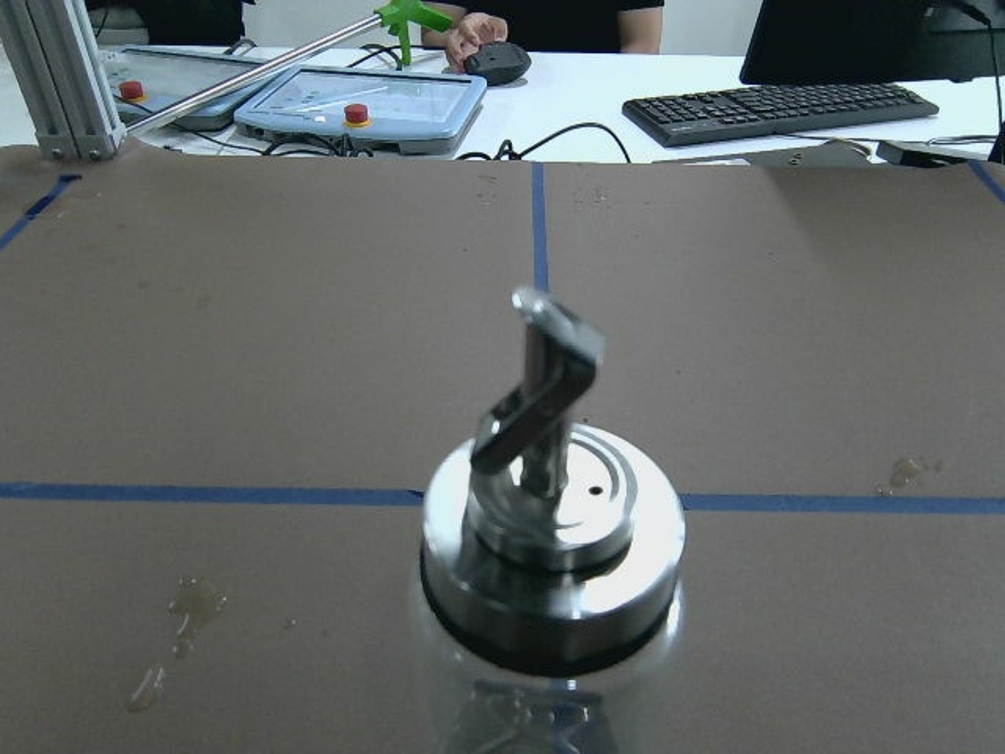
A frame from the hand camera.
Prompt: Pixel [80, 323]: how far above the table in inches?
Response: 0.0 in.

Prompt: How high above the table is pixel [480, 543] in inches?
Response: 6.5 in.

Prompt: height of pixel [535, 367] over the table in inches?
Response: 7.8 in.

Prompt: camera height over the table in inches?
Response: 10.8 in.

